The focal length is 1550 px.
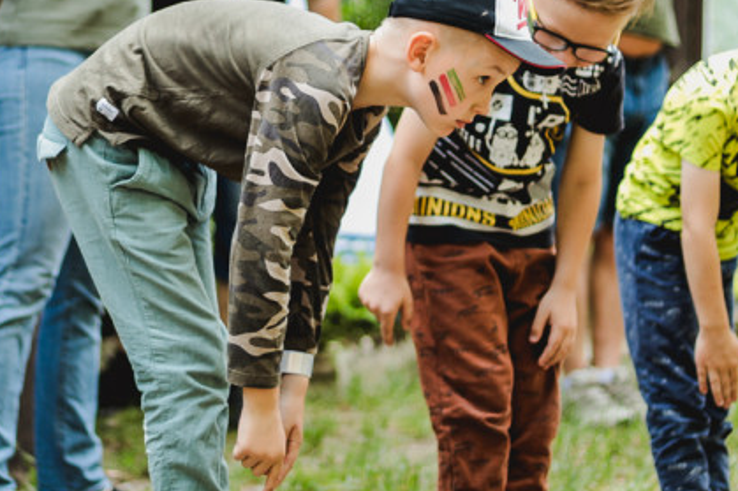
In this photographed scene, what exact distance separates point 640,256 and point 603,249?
1.97 metres

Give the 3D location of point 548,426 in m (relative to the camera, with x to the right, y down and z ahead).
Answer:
(0.40, 0.40, 3.49)

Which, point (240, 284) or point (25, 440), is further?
point (25, 440)

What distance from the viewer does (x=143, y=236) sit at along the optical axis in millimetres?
3012

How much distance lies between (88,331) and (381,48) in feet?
5.59

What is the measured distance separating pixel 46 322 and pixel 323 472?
108 centimetres

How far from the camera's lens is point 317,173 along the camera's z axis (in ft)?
8.90

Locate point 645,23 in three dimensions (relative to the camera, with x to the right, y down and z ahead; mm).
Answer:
(907, -727, 5049)

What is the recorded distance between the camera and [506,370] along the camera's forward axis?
3.32 meters

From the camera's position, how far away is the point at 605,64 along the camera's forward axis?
10.9ft

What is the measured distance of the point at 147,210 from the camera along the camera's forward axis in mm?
3023

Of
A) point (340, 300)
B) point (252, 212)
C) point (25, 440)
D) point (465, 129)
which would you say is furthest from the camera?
point (340, 300)

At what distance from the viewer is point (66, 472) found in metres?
4.11

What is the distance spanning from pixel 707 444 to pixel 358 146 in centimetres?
124

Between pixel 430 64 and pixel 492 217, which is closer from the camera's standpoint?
pixel 430 64

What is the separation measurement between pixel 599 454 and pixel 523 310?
5.05 ft

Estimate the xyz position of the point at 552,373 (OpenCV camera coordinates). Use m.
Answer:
(0.41, 0.28, 3.49)

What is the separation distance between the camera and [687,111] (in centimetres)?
340

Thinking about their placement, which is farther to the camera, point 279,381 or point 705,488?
point 705,488

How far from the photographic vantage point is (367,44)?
279 centimetres

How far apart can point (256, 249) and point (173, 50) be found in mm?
500

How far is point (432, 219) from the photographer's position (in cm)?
335

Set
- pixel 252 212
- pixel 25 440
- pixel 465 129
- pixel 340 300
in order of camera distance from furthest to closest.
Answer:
pixel 340 300 → pixel 25 440 → pixel 465 129 → pixel 252 212
